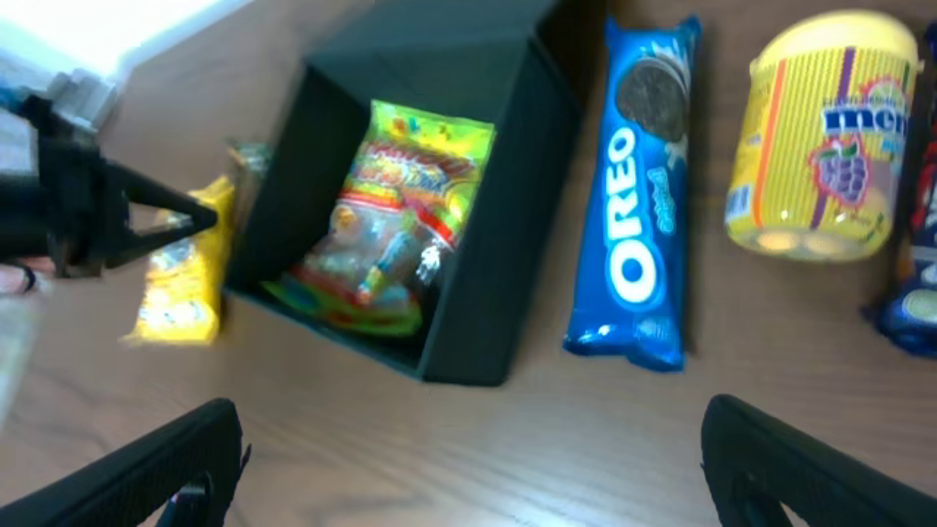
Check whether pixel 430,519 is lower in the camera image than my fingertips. yes
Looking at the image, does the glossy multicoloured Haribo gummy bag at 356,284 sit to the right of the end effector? no
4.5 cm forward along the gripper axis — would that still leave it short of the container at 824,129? yes
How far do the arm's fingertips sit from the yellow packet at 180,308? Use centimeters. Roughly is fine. 44 cm
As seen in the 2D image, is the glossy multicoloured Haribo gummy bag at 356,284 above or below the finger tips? above
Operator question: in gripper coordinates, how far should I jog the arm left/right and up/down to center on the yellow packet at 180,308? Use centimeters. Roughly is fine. 27 cm to the left and 15 cm down
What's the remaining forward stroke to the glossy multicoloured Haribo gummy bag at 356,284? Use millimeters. 223 mm
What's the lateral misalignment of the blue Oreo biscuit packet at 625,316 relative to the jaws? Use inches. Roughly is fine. 3 in to the right
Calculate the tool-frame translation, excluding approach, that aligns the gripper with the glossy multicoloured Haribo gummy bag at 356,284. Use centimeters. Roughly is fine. 8 cm to the left and 8 cm down
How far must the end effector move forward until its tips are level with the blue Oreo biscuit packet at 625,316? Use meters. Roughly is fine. 0.12 m
